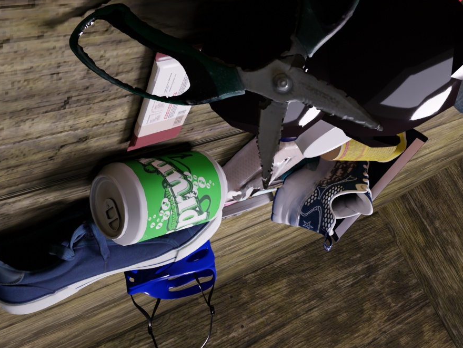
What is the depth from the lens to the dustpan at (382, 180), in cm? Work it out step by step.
Opposite edges: (424, 135), (333, 237)
Real span across the view ≈ 27.0 cm
Span in the image = √((424 - 333)² + (237 - 135)²) = 137 px
Focal length ≈ 480 px
Depth = focal length × real span / span in the image = 480 × 27.0 / 137 = 94.6 cm
